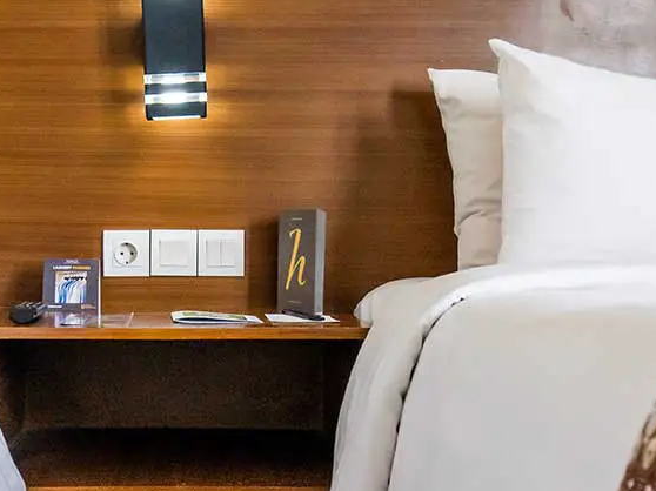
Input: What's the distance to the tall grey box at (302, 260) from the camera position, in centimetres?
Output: It's 232.5 cm away.
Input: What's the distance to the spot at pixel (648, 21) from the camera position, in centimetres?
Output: It's 245.4 cm away.
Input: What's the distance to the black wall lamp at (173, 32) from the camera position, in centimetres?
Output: It's 236.7 cm away.
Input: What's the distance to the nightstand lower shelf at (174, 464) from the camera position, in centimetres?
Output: It's 223.2 cm away.
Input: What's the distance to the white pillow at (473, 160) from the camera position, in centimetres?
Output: It's 232.4 cm away.
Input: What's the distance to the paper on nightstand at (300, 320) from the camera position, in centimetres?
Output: It's 224.7 cm away.
